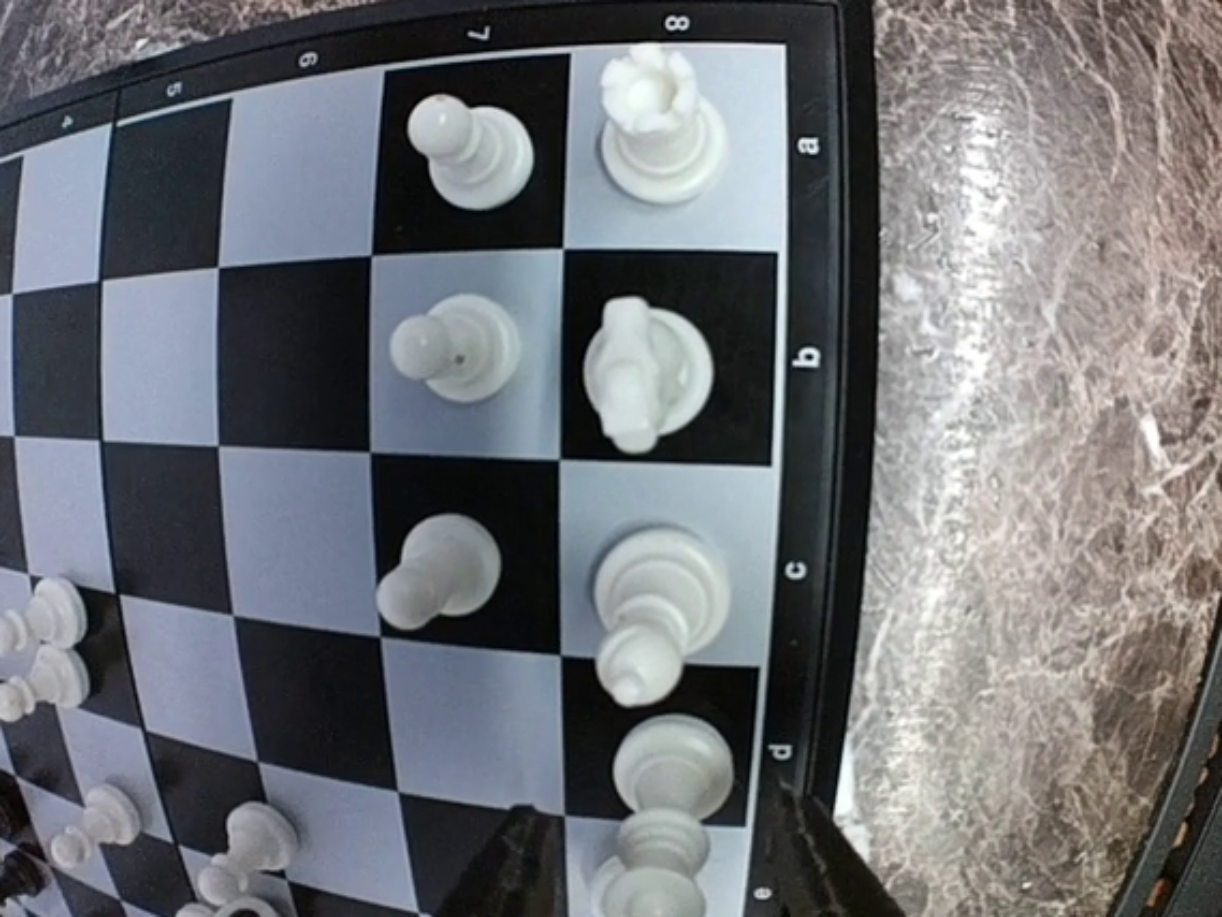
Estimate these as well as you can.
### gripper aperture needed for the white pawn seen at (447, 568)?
The white pawn seen at (447, 568) is approximately 1.5 cm in width.

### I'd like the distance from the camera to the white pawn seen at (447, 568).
The white pawn seen at (447, 568) appears at a camera distance of 10.5 cm.

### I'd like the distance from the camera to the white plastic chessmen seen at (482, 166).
The white plastic chessmen seen at (482, 166) sits 9.9 cm from the camera.

